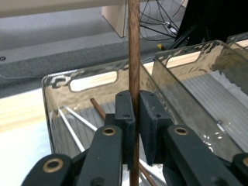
Depth estimate for pixel (x=215, y=15), please. Give it in cm. Tell me briefly.
=> 122.6 centimeters from the camera.
Kindly provide the distance between pixel (x=199, y=125) and pixel (x=59, y=53). Give it in cm. Tell me briefly.
=> I'd say 147.5 centimeters.
What's nearer the camera in this picture, pixel (x=59, y=53) or pixel (x=199, y=125)? Tell me briefly.
=> Pixel (x=199, y=125), by the look of it.
Is pixel (x=11, y=87) or is pixel (x=143, y=78) the farther one from the camera? Tell me briefly.
=> The farther one is pixel (x=11, y=87).
Compute the depth of pixel (x=201, y=145) in camera coordinates. Give it in cm. Tell me briefly.
=> 6.1 centimeters.
Kindly provide the distance between pixel (x=215, y=15) and pixel (x=24, y=112). Give it in cm. Tell me briefly.
=> It's about 138.7 centimeters.
how far pixel (x=11, y=87) from pixel (x=201, y=145)
Give it in cm. Tell me briefly.
=> Looks like 140.5 centimeters.
Could you estimate how far pixel (x=24, y=112) is from the camera? Give it in cm. Tell me briefly.
=> 30.4 centimeters or so.
